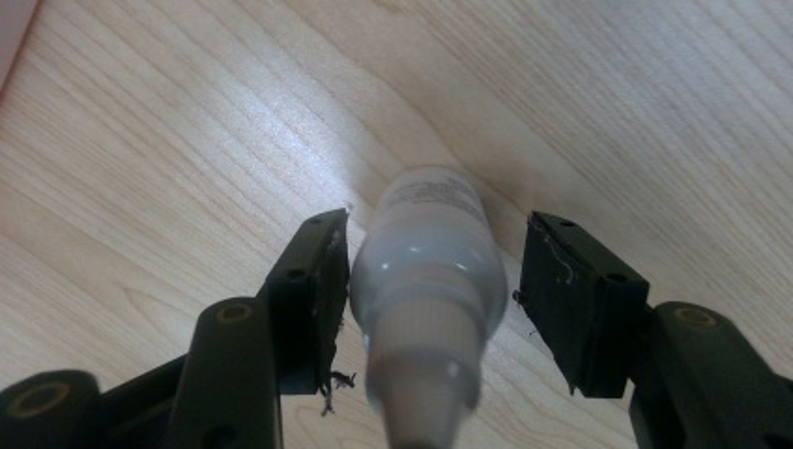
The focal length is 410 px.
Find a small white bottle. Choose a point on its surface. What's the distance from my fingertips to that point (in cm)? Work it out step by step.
Where the fingertips would meet: pixel (428, 247), depth ~ 11.2 cm
Small white bottle: pixel (427, 285), depth ~ 6.7 cm
Ahead = object depth - fingertip depth = 6.7 - 11.2 = -4.5 cm
Right of the fingertips ~ -0.4 cm
Down from the fingertips ~ 0.4 cm
Total distance = sqrt(ahead**2 + right**2 + down**2) = sqrt((-4.5)**2 + (-0.4)**2 + 0.4**2) = 4.5 cm
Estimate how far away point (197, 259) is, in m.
0.137
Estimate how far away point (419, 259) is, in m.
0.073
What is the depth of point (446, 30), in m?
0.107
